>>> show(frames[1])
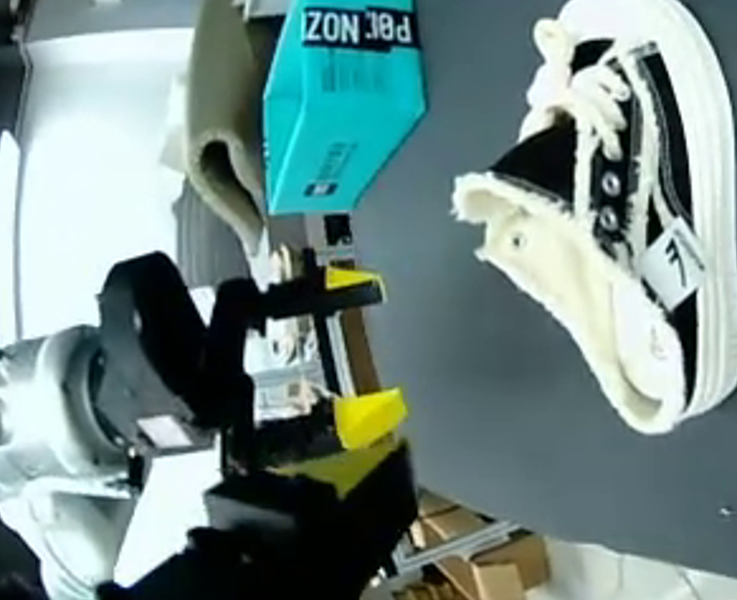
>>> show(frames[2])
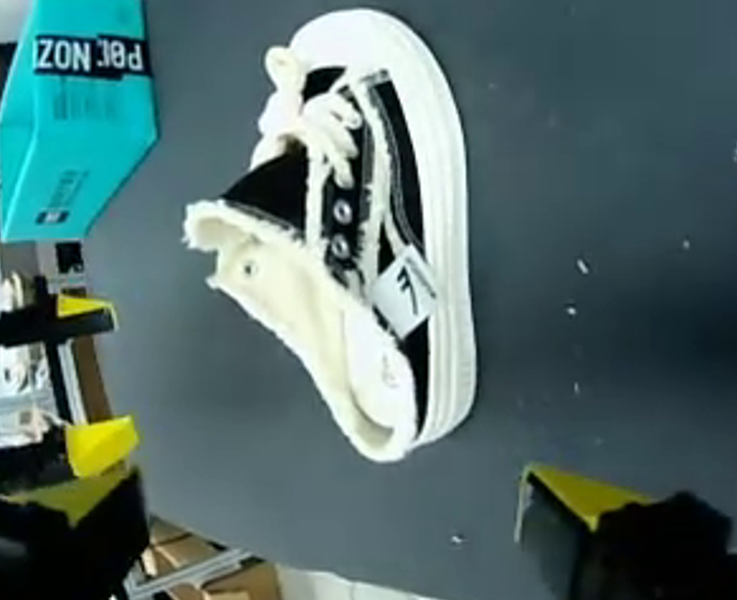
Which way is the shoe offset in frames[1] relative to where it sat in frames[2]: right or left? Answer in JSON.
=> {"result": "right"}
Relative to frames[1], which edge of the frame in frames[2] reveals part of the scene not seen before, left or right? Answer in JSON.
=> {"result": "right"}
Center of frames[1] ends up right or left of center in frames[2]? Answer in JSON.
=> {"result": "left"}
